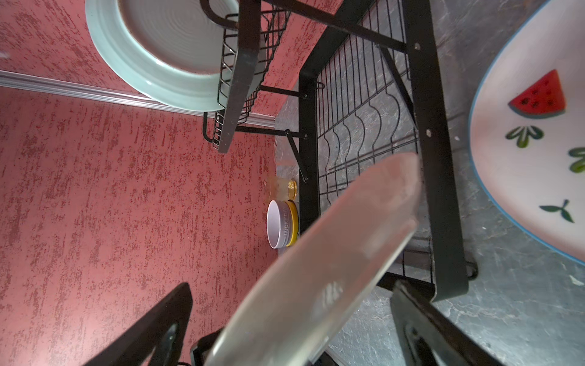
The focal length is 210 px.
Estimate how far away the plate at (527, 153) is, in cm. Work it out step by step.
Real size ≈ 16.2 cm
Edges: (527, 21), (527, 232)
Size in the image = 232 - 21 = 211 px
Depth = focal length × real size / size in the image = 210 × 16.2 / 211 = 16.1 cm
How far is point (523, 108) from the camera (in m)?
0.177
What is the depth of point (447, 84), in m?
0.247
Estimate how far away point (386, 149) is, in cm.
30.1
